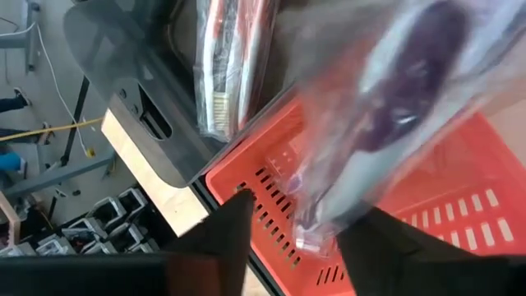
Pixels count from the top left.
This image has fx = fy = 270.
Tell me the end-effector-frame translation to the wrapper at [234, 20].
To touch the wrapper at [234, 20], the robot must shift its gripper 2.7 cm to the left, 7.3 cm up and 6.7 cm forward.

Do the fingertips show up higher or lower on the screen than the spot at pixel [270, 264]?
The fingertips are higher in the 2D image.

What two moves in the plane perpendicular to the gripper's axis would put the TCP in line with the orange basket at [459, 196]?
In the gripper frame, pointing the fingers straight at the orange basket at [459, 196] calls for a shift of 10.1 cm to the right and 2.1 cm down.

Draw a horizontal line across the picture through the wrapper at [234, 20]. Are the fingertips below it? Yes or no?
Yes.

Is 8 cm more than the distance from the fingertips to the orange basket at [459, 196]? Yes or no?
no

